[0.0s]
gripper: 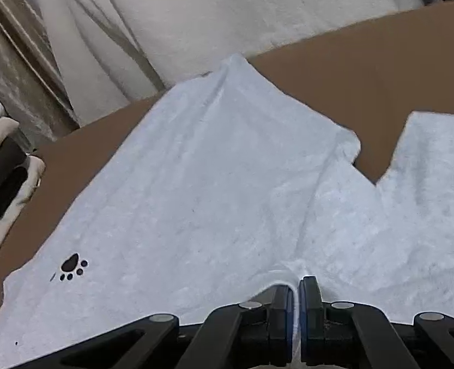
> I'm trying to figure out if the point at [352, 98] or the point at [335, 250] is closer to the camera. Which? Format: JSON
{"result": "point at [335, 250]"}
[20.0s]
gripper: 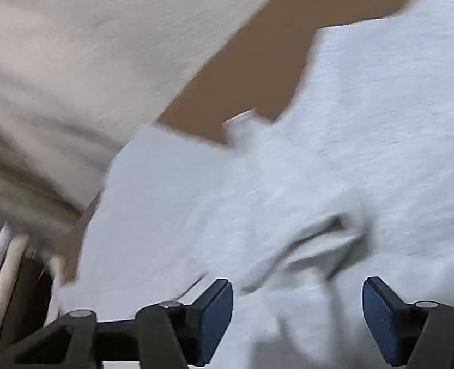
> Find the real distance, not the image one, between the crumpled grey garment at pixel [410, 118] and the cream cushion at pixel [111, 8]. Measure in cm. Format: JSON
{"result_cm": 77}
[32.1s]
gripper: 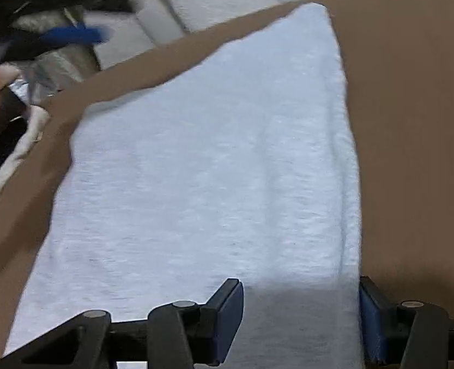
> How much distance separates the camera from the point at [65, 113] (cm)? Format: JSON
{"result_cm": 64}
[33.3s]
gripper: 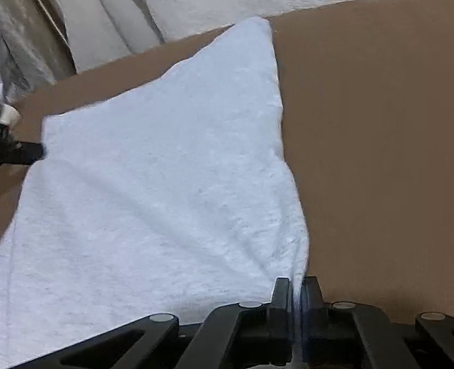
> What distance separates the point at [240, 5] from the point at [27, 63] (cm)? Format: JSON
{"result_cm": 90}
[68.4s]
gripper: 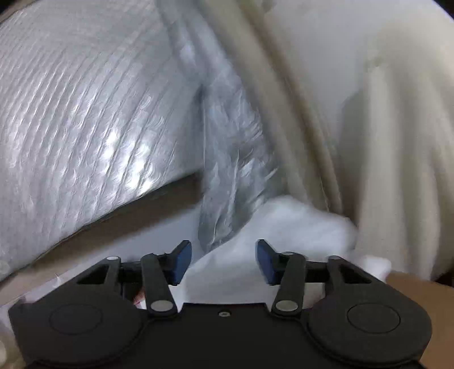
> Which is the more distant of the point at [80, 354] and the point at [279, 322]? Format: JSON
{"result": "point at [279, 322]"}
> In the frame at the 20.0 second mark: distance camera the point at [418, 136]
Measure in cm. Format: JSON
{"result_cm": 19}
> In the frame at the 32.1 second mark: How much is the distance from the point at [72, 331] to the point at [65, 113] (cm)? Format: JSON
{"result_cm": 63}
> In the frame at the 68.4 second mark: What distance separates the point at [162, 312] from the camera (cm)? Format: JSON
{"result_cm": 5}
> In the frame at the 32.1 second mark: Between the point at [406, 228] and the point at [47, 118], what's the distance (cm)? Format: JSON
{"result_cm": 67}
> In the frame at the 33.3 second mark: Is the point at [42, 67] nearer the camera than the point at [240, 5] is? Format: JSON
{"result": false}
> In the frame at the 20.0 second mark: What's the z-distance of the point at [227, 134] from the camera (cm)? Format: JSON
{"result_cm": 38}
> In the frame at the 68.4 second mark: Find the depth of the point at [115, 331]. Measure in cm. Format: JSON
{"result_cm": 4}
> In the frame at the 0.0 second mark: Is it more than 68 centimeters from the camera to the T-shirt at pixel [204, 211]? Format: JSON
{"result": false}
